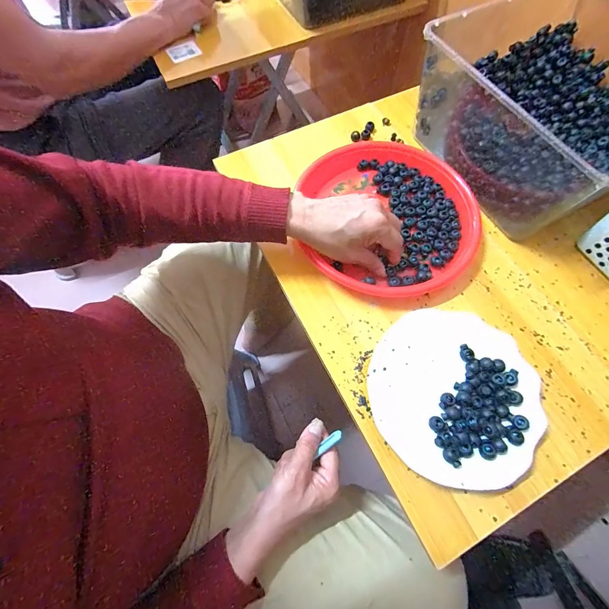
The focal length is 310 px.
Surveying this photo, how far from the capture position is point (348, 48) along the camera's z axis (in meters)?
1.221

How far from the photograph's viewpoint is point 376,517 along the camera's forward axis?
38.8cm

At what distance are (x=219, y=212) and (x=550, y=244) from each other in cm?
45.9

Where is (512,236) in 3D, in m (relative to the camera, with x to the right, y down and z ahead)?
(0.298, -0.097, 0.441)

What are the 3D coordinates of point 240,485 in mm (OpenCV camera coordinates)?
(-86, 243, 413)

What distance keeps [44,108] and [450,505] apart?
0.909 m

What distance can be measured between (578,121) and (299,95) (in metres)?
1.193

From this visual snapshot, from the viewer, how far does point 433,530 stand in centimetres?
30.4

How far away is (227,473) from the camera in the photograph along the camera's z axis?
0.417 metres

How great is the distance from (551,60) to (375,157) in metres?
0.317

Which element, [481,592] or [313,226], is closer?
[313,226]

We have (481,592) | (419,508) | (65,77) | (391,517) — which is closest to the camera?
(419,508)

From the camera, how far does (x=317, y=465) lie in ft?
1.195

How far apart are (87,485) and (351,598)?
30.3 cm

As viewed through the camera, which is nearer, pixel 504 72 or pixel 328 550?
pixel 328 550

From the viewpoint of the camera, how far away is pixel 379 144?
1.553 ft

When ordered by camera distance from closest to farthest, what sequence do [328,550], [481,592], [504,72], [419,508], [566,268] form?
[419,508]
[328,550]
[566,268]
[504,72]
[481,592]

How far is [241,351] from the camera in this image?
80.9 centimetres

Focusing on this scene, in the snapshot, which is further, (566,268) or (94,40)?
(94,40)

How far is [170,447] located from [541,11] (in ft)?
2.784

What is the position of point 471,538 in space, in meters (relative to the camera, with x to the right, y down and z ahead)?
(0.165, 0.231, 0.305)

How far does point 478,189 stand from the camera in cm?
45.0

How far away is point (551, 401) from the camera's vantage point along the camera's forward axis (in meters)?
0.356
